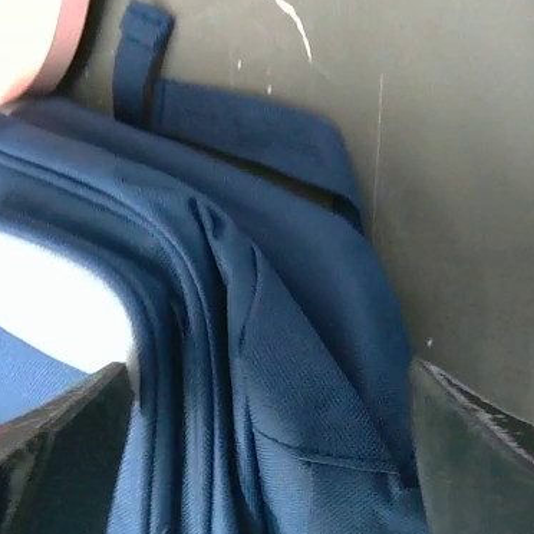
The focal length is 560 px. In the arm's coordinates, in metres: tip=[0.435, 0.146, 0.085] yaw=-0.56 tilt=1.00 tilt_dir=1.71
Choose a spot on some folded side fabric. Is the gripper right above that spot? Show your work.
Folded side fabric: pixel (315, 422)
Going straight down, the gripper lands at: (271, 372)
Error right in the picture ≈ 0.018 m
Error up in the picture ≈ -0.008 m
Picture right, in the arm's axes = (cos(yaw), sin(yaw)) = (cos(-0.56), sin(-0.56)) = (0.847, -0.531)
Picture up, in the arm's axes = (-sin(yaw), cos(yaw)) = (0.531, 0.847)
Move = error right × picture right + error up × picture up = 0.018 × (0.847, -0.531) + (-0.008) × (0.531, 0.847) = (0.011, -0.016) m
Goal = tip + move = (0.435, 0.146) + (0.011, -0.016) = (0.446, 0.130) m
Distance to move = √(0.011² + (-0.016)²) = 0.019 m
Lined up (within 0.02 m)? 0.019 < 0.02, so yes
